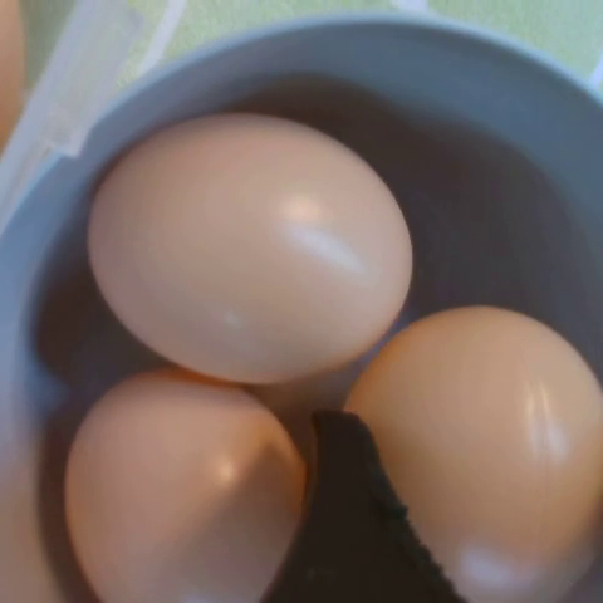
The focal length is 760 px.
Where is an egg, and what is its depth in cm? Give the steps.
Location: (491, 426)
Edges: (428, 318), (577, 579)
Apparent span = √((577 − 428)² + (579 − 318)²) = 301 px
Real span ≈ 4.6 cm
Distance = focal length × real span ÷ apparent span = 760 × 4.6 ÷ 301 = 11.6 cm
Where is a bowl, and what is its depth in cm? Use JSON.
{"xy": [510, 151], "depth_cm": 12.8}
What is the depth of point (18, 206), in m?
0.102
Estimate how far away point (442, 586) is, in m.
0.066
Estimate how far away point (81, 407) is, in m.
0.158
